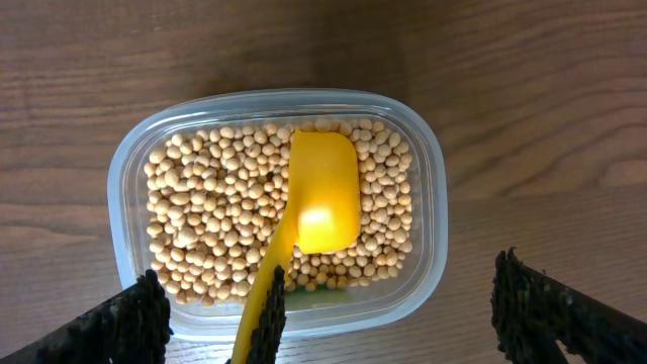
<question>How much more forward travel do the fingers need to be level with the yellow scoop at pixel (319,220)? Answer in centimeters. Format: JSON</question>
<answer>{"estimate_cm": 5.7}</answer>
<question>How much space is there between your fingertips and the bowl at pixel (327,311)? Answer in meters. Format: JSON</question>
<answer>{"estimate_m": 0.078}</answer>
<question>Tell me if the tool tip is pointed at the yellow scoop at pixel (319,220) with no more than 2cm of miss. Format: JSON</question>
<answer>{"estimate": true}</answer>
